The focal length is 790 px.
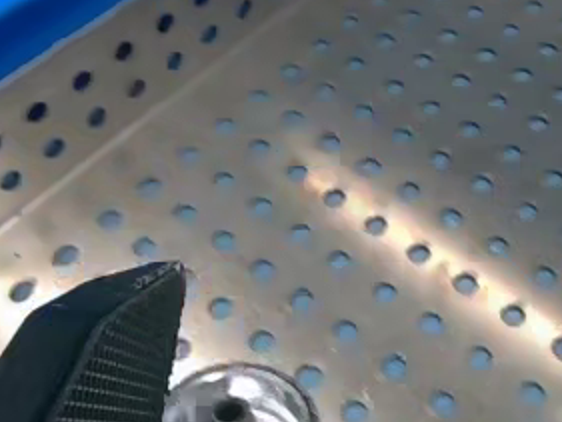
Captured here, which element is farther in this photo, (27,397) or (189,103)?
(189,103)

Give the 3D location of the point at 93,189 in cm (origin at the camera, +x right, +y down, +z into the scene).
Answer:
(-5.7, -0.7, 25.2)

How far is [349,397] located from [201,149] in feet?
0.32

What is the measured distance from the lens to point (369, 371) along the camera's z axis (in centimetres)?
21.1

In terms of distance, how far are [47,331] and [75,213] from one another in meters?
0.18

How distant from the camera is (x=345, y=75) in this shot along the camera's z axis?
0.28 meters

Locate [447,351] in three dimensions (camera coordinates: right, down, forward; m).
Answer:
(0.045, 0.038, 0.212)

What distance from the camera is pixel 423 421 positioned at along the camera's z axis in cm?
20.1

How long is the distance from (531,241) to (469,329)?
3.7cm

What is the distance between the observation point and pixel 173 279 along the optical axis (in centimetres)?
9.6

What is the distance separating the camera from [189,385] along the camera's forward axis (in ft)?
0.59

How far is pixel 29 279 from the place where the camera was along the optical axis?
0.23 meters

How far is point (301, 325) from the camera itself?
0.22 meters

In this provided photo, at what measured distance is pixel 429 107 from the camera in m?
0.27

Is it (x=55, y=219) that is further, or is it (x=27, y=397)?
(x=55, y=219)

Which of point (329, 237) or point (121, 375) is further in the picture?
point (329, 237)

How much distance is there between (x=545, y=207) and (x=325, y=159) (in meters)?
0.07

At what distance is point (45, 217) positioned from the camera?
247 millimetres

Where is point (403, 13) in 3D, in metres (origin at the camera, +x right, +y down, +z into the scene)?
(0.046, -0.075, 0.294)

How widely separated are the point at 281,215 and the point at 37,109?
3.02 inches

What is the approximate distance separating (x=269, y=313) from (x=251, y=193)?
0.04 meters
